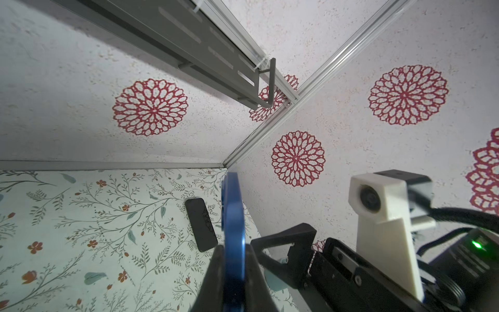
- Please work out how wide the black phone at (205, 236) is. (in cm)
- 6.2 centimetres
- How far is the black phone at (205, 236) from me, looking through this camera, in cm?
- 49.4 centimetres
